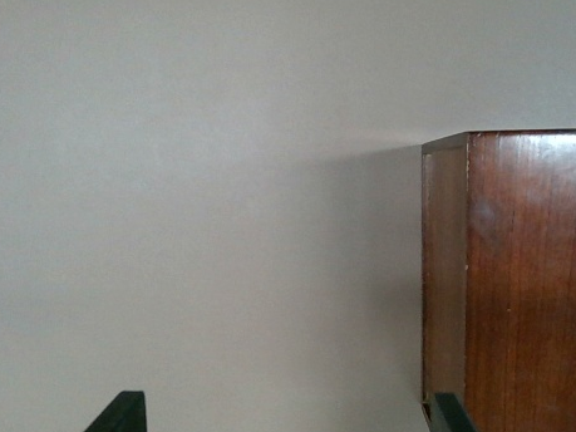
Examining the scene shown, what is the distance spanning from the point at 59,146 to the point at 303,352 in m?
0.414

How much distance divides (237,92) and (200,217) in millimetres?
166

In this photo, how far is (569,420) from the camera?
40.5 cm

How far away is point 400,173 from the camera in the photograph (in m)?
0.608

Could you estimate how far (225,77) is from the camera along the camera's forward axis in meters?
0.619

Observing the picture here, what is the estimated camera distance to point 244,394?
65.4 cm

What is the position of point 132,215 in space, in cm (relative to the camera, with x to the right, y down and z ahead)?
(-20.1, 0.0, 64.6)

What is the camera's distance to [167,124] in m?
0.631

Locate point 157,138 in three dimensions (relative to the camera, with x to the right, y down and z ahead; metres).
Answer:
(-0.165, -0.098, 0.634)

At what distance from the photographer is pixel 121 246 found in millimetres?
651

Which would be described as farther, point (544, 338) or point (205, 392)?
point (205, 392)

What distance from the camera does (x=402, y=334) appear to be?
2.054ft

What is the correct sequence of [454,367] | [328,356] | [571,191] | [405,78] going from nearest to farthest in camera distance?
[571,191] → [454,367] → [405,78] → [328,356]

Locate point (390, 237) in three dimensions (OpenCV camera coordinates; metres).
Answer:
(0.132, 0.028, 0.616)

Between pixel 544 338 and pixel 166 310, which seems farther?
pixel 166 310

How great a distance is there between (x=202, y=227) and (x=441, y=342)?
0.326 metres

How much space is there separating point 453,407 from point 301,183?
0.500m

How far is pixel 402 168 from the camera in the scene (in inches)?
23.91

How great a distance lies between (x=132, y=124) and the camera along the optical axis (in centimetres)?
63.5

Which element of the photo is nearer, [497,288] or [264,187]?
[497,288]

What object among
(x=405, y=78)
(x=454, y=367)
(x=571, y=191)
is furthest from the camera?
(x=405, y=78)

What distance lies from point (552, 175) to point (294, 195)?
1.034 feet

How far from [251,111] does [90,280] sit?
0.309m
